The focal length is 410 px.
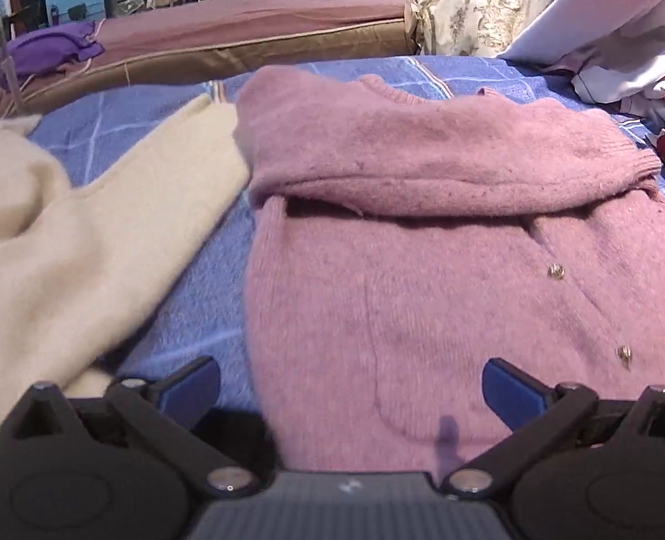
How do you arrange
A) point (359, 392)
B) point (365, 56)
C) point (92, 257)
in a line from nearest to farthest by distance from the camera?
point (359, 392) < point (92, 257) < point (365, 56)

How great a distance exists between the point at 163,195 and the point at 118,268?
0.093 meters

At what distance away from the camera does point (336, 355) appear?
0.214 m

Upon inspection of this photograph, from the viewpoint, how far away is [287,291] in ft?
0.792

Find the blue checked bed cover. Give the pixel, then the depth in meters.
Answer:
(110, 126), 0.429 meters

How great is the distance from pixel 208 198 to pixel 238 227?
0.129 ft

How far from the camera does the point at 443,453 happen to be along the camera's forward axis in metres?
0.177

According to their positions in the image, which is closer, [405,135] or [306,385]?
[306,385]

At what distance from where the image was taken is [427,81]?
0.555m

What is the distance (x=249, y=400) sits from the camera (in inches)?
8.49

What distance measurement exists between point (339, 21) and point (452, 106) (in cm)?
84.8

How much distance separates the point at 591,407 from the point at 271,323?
6.72 inches

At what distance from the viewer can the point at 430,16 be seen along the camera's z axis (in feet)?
3.356

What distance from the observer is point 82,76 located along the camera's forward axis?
707 mm

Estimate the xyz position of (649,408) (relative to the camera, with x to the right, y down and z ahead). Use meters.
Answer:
(0.074, 0.033, 0.071)

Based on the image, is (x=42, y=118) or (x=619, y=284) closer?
(x=619, y=284)

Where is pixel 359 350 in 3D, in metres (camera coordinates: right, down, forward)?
(0.014, 0.043, 0.218)

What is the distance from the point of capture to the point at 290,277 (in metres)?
0.251
